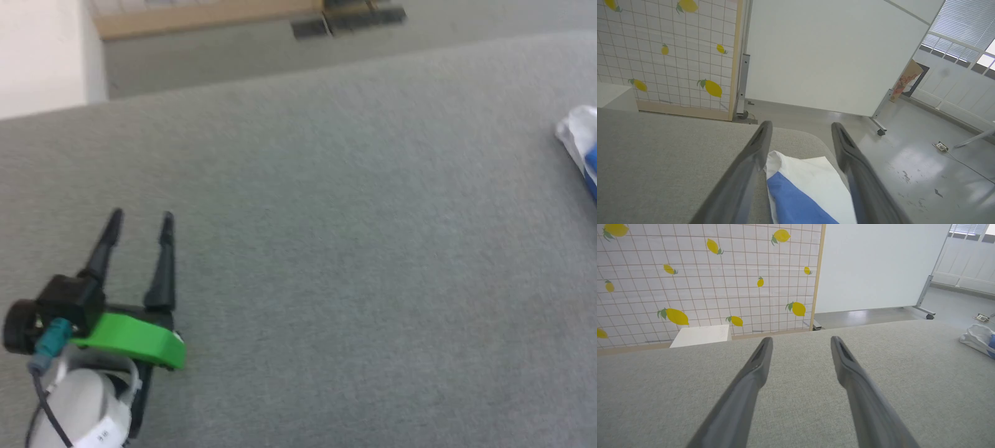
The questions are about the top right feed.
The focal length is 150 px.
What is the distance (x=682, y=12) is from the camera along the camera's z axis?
60.3 centimetres

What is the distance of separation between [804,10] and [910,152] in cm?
130.6

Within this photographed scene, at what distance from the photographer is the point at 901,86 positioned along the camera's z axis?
7.491ft

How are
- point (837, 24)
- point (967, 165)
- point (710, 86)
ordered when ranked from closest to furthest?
point (710, 86) < point (837, 24) < point (967, 165)

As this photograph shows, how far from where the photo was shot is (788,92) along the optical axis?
3.624 ft

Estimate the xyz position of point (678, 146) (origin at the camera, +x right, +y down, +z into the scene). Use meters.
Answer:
(-0.224, 0.067, 0.284)

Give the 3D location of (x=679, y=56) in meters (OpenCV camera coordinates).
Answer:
(-0.536, -0.255, 0.689)

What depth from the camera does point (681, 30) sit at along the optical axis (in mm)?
635

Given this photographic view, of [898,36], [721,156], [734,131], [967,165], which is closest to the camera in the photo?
[721,156]

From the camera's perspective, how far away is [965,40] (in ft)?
7.162

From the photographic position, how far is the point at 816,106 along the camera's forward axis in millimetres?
1218

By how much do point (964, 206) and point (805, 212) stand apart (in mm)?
1261

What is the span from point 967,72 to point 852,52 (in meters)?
2.548

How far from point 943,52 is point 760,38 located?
311.0 cm

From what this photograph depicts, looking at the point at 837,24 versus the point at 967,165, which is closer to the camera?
the point at 837,24

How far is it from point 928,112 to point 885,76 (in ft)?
6.096

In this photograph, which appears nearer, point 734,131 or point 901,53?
point 734,131

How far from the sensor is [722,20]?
0.647 m

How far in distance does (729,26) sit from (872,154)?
3.714 feet

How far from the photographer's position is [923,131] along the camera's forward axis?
1.686 m

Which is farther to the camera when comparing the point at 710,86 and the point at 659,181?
the point at 710,86

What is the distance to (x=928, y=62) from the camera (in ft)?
8.476

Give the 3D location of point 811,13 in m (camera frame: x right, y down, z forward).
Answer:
(0.089, -0.554, 0.853)
